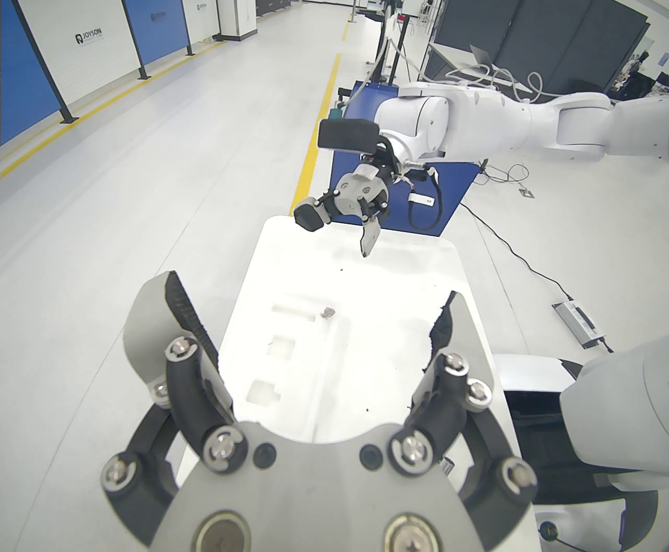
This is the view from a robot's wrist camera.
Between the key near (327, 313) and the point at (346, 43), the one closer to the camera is the key near (327, 313).
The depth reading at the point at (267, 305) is 55.1 cm.
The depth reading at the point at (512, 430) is 45.7 cm.
